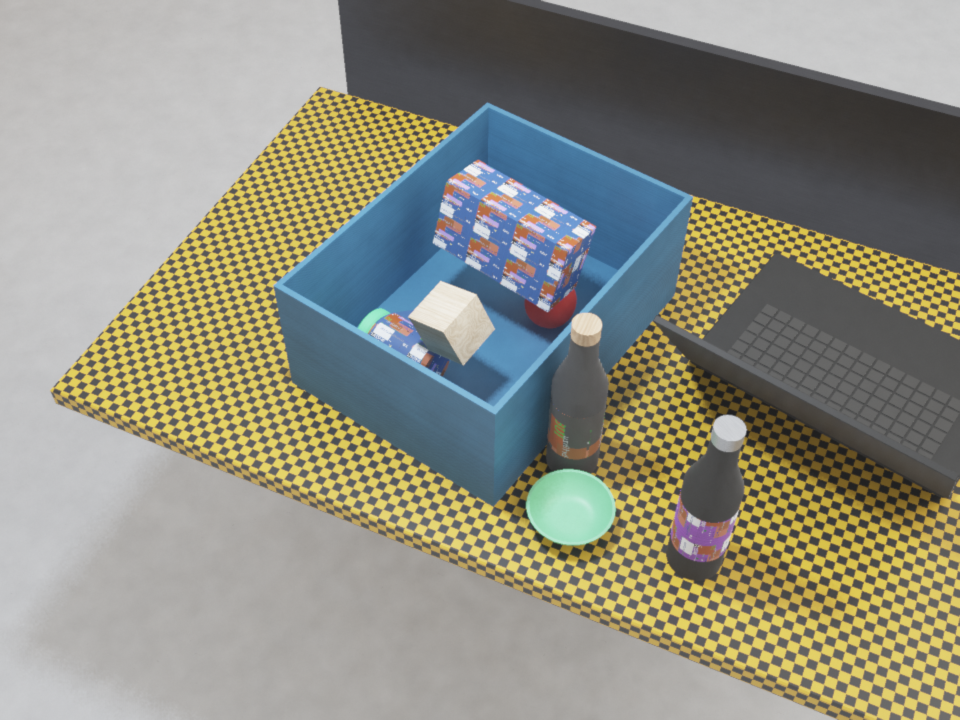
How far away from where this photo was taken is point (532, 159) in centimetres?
148.3

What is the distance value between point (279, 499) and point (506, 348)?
94.8 centimetres

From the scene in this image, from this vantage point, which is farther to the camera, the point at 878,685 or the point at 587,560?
the point at 587,560

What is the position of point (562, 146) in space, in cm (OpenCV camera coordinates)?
(10.2, -26.5, 143.4)

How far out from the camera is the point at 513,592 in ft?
6.905

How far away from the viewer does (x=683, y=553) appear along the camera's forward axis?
3.930 ft

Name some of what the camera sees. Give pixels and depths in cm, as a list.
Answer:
- bowl [570, 507]: 128.1 cm
- box [513, 234]: 132.6 cm

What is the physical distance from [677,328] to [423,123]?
2.173ft

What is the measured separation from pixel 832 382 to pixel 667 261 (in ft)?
0.801

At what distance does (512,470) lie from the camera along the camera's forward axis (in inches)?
50.44

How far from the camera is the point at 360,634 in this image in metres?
2.050

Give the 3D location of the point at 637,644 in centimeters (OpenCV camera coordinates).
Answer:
(27.8, 50.2, 203.9)

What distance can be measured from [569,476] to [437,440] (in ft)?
0.503

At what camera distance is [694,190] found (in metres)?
1.732

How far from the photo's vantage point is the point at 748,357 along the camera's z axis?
1.411 meters

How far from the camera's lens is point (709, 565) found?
120.5 centimetres

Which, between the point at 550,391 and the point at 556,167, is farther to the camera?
the point at 556,167

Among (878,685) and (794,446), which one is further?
(794,446)
